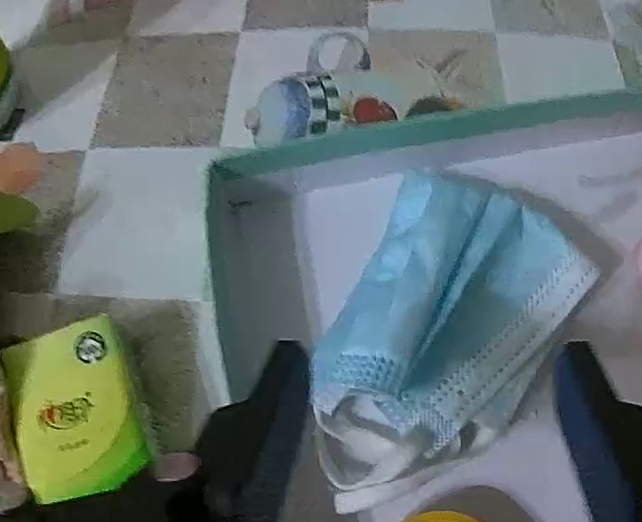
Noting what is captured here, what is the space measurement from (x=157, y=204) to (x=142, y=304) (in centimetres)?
4.2

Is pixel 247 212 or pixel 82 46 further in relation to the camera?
pixel 82 46

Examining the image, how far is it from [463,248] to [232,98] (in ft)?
0.41

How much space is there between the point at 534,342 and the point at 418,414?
0.142 ft

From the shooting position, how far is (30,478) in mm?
165

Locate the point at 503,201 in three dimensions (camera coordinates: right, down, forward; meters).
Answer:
(0.063, -0.020, 0.195)

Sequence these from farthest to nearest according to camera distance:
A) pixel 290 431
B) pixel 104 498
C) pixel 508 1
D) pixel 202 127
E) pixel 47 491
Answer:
pixel 508 1
pixel 202 127
pixel 47 491
pixel 290 431
pixel 104 498

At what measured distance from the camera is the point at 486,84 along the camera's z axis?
244 mm

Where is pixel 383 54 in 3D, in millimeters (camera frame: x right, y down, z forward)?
(27, -94, 253)

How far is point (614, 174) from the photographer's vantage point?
0.22 m

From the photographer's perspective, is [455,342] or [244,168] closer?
[455,342]

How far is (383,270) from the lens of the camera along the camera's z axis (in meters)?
0.19

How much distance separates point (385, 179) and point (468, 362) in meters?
0.08

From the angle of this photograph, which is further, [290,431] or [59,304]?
[59,304]

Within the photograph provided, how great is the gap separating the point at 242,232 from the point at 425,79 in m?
0.11

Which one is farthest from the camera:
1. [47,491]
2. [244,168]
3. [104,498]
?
[244,168]

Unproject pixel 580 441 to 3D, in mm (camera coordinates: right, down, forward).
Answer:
(45, 34, 94)

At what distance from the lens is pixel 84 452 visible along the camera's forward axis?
16.8 cm

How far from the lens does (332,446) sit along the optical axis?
185 millimetres

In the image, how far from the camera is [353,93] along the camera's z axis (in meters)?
0.24

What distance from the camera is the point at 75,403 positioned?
17.4 cm

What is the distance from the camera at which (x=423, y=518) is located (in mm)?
160

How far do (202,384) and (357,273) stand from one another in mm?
68
